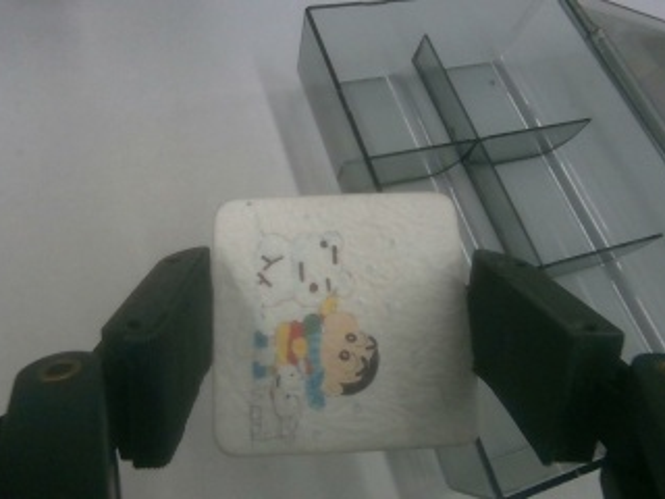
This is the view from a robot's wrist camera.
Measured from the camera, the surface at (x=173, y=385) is 7 cm away.
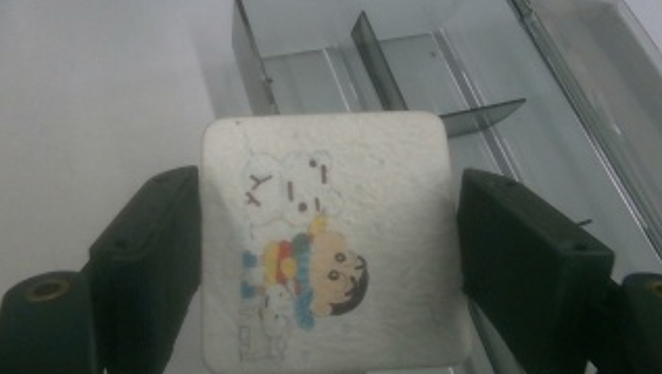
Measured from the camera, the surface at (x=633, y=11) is 30 cm away.
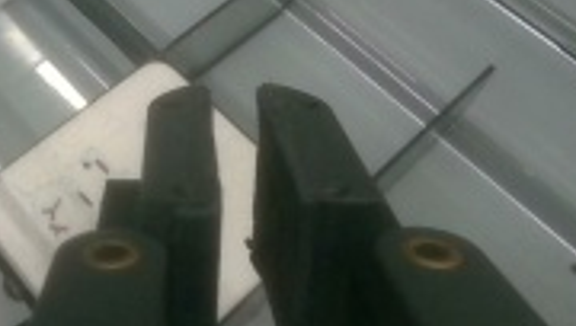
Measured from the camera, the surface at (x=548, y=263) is 19 cm away.
